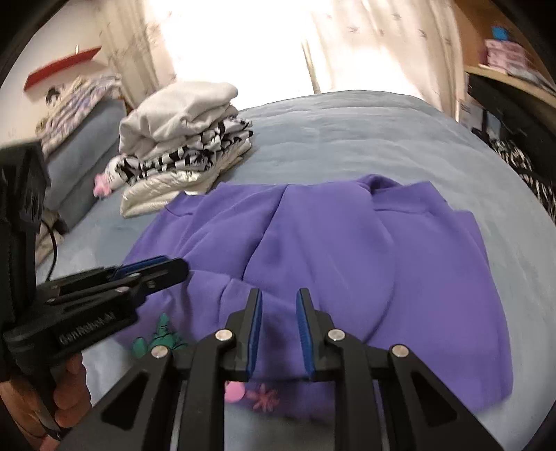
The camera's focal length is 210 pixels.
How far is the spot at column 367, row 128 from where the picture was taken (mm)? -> 494
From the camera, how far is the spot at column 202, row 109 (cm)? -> 37.1
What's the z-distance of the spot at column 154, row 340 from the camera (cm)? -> 17.4
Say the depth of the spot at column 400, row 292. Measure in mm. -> 174
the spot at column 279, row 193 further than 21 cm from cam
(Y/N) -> Y
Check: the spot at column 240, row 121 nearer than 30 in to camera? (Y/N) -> Y
